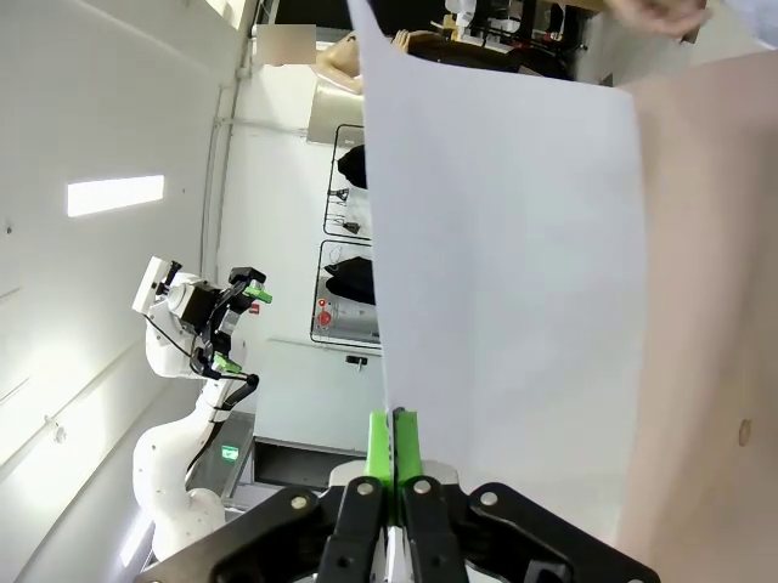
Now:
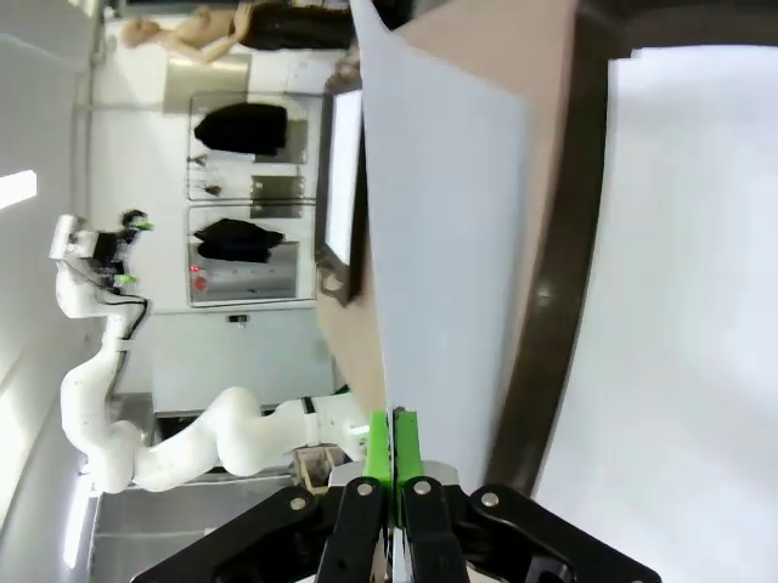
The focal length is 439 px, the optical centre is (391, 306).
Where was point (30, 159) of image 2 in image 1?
[162, 166]
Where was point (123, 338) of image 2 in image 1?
[220, 408]
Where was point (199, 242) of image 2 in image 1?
[329, 277]
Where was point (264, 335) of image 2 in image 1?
[380, 382]
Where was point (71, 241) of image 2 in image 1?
[161, 291]
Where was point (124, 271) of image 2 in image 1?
[226, 346]
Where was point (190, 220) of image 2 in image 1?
[323, 253]
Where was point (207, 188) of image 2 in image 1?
[345, 224]
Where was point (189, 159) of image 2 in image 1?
[329, 192]
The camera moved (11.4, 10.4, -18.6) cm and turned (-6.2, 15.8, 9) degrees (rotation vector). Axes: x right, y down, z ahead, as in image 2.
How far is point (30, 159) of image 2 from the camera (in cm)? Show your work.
Same point in image 1: (162, 166)
Lens distortion: too large to triangulate
Estimated depth ≈ 240.0 cm
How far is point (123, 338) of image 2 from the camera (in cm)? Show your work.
Same point in image 1: (220, 408)
Lens distortion: too large to triangulate
Estimated depth ≈ 84.2 cm
